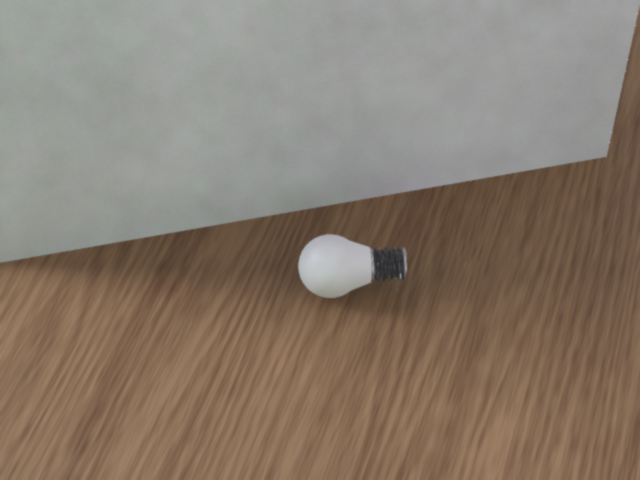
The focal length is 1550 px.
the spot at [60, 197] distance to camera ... 52.0 cm
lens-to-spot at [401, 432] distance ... 48.9 cm
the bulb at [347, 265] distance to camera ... 51.4 cm
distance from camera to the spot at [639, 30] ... 63.0 cm
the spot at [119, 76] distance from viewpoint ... 48.9 cm
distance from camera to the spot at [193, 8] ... 47.8 cm
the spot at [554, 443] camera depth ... 48.8 cm
